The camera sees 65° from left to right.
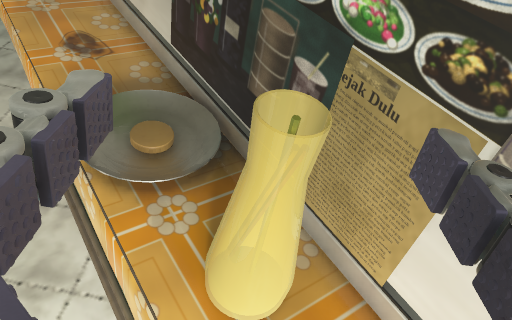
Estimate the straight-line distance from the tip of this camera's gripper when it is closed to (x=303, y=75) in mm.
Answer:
274

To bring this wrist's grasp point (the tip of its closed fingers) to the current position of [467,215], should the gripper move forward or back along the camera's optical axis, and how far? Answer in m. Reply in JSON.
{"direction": "back", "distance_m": 0.030}

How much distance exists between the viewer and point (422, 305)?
0.365 metres

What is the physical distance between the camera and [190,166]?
1.719 feet

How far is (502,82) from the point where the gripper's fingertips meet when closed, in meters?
0.188

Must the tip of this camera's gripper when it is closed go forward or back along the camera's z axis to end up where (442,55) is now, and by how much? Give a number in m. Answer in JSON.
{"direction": "forward", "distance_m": 0.133}

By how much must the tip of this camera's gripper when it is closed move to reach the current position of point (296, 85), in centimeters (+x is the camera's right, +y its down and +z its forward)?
(3.8, -6.7, 27.4)

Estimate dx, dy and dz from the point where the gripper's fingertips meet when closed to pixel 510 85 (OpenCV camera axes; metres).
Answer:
(0.155, -0.035, 0.102)

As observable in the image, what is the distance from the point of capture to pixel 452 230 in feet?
0.414

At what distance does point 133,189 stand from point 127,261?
102mm

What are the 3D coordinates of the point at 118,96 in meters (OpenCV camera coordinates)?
(-0.205, -0.095, 0.593)

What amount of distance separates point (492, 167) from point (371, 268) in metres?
0.305

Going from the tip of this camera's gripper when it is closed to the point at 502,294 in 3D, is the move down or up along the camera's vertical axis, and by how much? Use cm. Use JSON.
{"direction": "down", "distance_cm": 4.6}

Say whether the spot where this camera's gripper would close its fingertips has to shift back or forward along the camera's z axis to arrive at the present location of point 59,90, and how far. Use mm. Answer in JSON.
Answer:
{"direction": "back", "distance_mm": 27}

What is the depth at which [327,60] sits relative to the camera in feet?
1.231

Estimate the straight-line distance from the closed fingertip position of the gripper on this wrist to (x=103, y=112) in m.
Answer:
0.059

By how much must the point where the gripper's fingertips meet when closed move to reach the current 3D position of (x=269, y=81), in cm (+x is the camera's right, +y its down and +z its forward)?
(1.0, -7.9, 31.2)

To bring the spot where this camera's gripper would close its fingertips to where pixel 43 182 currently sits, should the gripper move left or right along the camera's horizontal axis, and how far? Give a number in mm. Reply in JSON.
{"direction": "left", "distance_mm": 62}

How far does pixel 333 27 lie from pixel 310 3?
3.7 cm

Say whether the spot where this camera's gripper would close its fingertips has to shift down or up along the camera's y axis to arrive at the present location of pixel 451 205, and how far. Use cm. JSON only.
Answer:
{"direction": "down", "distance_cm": 2.7}
